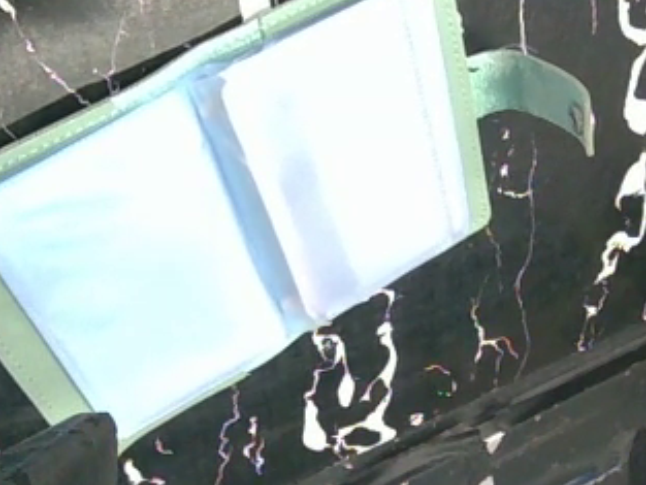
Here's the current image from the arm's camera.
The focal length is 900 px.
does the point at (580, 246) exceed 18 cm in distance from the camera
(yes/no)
yes
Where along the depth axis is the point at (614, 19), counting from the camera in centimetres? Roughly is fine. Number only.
30
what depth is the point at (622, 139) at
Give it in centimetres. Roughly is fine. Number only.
33
